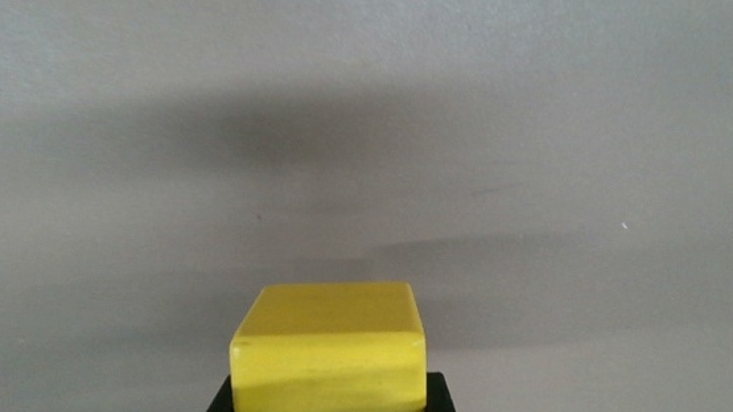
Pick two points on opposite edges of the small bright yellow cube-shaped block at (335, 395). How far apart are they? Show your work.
Real size ~ 4.8 cm
Opposite edges: (234, 399), (425, 393)
Size in the image = sqrt((425 - 234)**2 + (399 - 393)**2) = 191 px
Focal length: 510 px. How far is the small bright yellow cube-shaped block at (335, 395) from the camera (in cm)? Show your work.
Depth = focal length * real size / size in the image = 510 * 4.8 / 191 = 12.8 cm
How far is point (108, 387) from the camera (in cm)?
23.3
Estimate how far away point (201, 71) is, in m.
0.19
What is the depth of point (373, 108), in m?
0.19
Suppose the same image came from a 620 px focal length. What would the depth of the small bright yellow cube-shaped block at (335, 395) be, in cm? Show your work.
Depth = focal length * real size / size in the image = 620 * 4.8 / 191 = 15.6 cm
